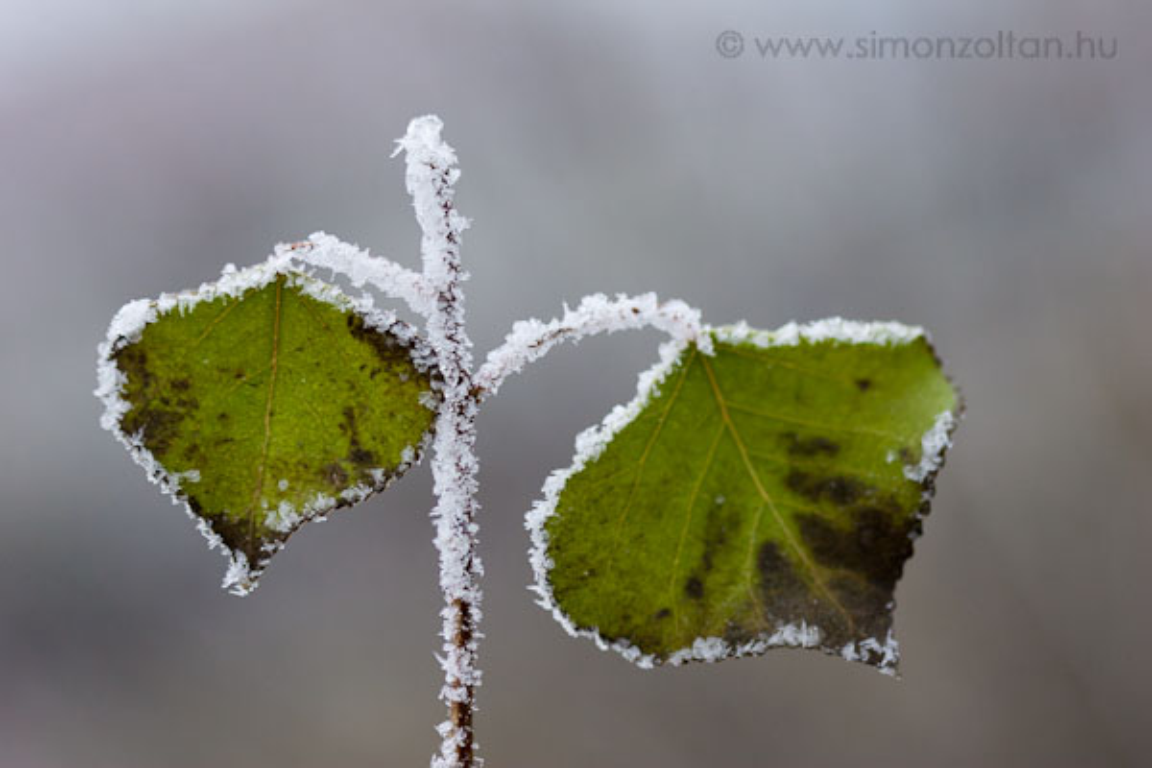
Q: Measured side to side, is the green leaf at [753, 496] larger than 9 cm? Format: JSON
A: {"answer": false}
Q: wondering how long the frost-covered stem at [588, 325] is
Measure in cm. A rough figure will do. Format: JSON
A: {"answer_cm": 2}
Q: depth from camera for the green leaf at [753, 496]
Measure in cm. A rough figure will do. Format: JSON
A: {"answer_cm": 12}
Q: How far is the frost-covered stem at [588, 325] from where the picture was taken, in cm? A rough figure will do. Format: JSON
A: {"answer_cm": 11}
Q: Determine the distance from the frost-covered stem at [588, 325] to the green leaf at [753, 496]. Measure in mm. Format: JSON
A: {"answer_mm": 23}
